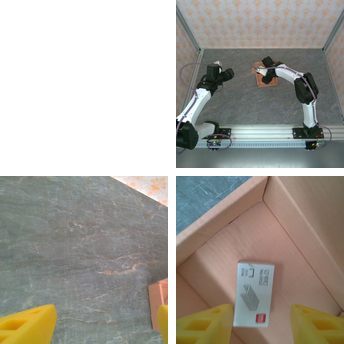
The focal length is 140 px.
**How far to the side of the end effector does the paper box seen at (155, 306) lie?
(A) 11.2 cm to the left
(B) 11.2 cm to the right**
(B)

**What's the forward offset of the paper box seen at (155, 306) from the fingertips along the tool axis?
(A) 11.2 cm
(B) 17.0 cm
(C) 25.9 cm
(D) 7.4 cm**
(B)

